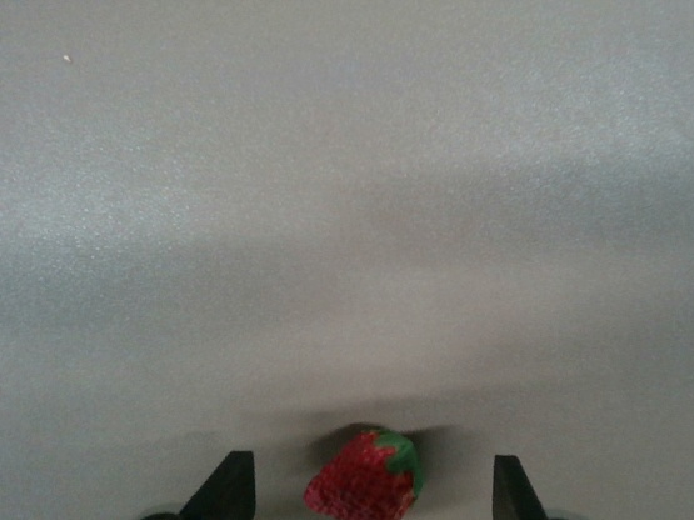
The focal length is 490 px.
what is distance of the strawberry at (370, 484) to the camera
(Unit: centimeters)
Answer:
15.2
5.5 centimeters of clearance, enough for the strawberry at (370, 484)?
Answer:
yes
